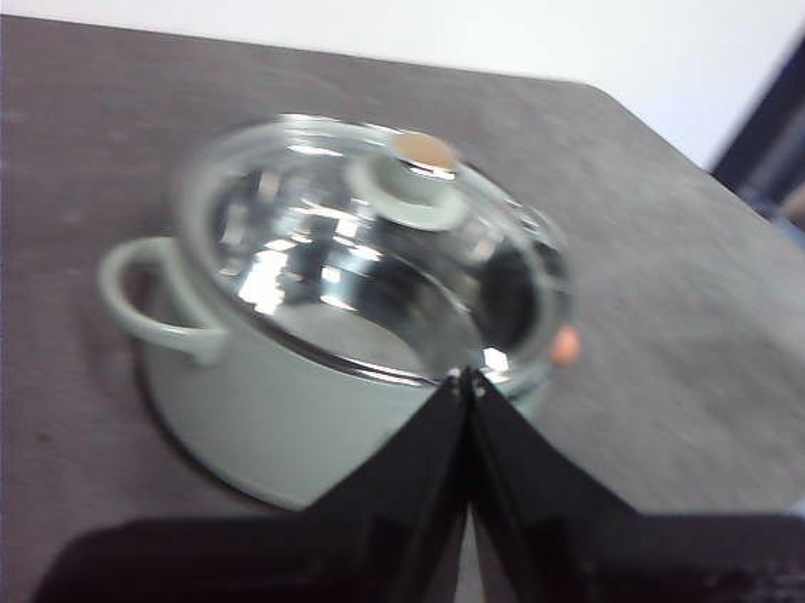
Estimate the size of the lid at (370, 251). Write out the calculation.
Real size ≈ 23.2 cm
Edges: (177, 217), (567, 286)
Size in the image = √((567 - 177)² + (286 - 217)²) = 396 px
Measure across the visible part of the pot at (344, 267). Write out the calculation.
Real size ≈ 26.4 cm
Edges: (144, 368), (532, 211)
Size in the image = √((532 - 144)² + (368 - 211)²) = 419 px
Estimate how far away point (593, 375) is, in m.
0.576
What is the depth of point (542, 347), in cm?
36.6
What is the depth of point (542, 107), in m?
1.038
